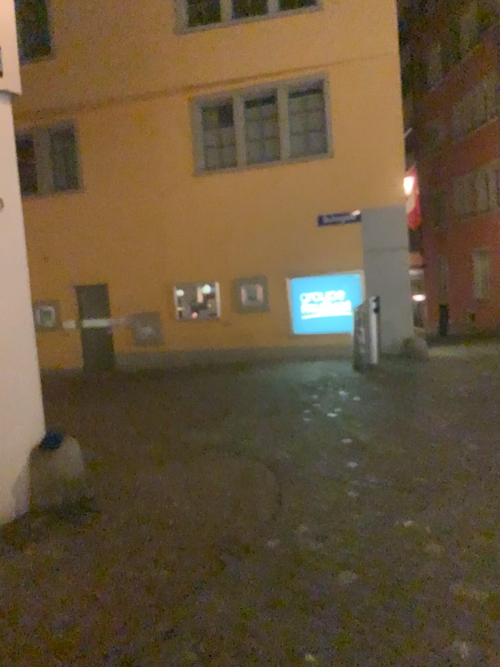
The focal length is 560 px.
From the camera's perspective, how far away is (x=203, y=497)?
4.18m

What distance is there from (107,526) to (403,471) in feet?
7.41

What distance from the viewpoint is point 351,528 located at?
348 cm

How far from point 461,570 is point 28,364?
10.2 feet

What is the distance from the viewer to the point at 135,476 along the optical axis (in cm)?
466

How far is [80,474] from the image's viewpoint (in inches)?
167

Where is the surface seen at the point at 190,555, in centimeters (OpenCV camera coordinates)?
(-35, 135, 332)

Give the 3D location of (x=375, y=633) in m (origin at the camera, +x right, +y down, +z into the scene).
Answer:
(0.55, 1.33, 2.44)

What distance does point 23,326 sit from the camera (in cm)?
407

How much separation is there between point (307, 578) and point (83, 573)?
127cm

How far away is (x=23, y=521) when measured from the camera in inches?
153

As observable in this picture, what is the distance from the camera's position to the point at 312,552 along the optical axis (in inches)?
127

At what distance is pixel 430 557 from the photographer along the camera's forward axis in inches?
120

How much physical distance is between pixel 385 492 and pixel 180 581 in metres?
1.67

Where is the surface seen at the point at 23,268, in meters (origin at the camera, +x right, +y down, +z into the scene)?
(-1.62, -0.42, 4.05)

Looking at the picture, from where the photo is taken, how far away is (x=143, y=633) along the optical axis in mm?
2629
